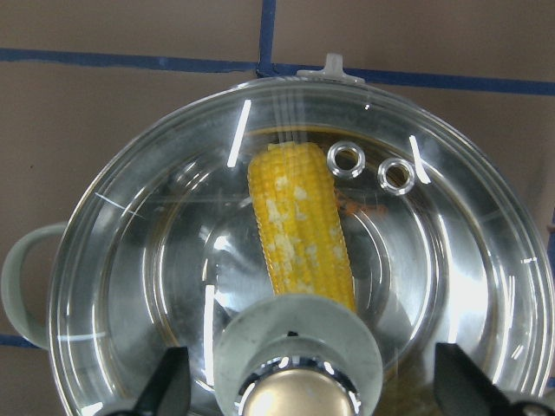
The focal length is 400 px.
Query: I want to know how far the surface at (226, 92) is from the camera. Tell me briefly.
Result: The camera is 191 mm from the surface at (226, 92).
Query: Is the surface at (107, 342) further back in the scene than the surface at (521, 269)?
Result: yep
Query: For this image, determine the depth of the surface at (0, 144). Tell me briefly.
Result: Its depth is about 320 mm.
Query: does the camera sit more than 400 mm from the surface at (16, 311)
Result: nope
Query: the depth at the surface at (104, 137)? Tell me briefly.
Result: Roughly 317 mm from the viewpoint.
